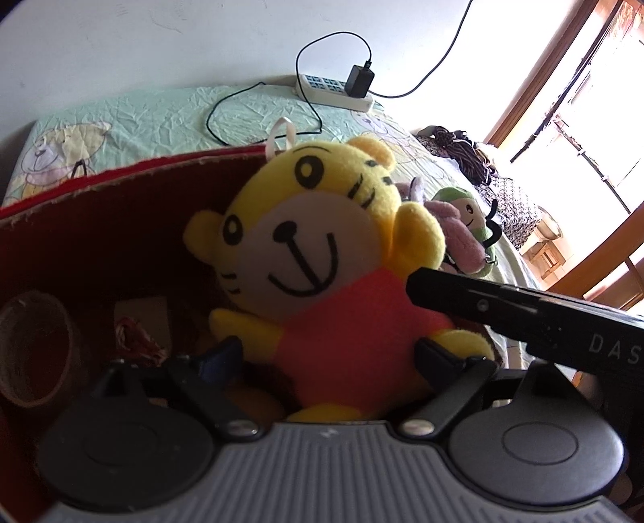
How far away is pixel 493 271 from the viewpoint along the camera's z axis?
0.429 meters

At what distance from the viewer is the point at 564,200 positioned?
195.4cm

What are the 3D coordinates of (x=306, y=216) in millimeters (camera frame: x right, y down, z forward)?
(-13, -25, 145)

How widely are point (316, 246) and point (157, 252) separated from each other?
0.378ft

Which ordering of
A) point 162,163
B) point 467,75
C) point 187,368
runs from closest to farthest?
point 187,368 → point 162,163 → point 467,75

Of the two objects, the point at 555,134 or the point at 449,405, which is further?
the point at 555,134

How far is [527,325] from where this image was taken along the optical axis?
8.3cm

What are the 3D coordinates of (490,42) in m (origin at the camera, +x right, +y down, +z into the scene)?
(0.540, -0.767, 0.693)

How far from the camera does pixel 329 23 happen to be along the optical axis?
18.80 inches

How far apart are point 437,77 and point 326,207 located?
2.984ft

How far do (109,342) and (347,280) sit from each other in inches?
6.75

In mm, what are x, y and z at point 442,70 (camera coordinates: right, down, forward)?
(345, -616, 745)

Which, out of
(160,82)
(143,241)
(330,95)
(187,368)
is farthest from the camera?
(330,95)

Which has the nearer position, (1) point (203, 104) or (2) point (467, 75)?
(1) point (203, 104)

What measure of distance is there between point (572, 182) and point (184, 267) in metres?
2.770

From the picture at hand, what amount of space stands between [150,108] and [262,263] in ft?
1.428

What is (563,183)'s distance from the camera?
1.915 m

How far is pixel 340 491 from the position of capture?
4.2 cm

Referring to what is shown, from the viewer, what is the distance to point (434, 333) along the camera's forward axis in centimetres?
14.2

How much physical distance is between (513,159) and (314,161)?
71.43 inches

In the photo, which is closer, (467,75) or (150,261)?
(150,261)

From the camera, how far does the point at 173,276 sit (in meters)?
0.201

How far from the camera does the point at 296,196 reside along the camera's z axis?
5.76 inches
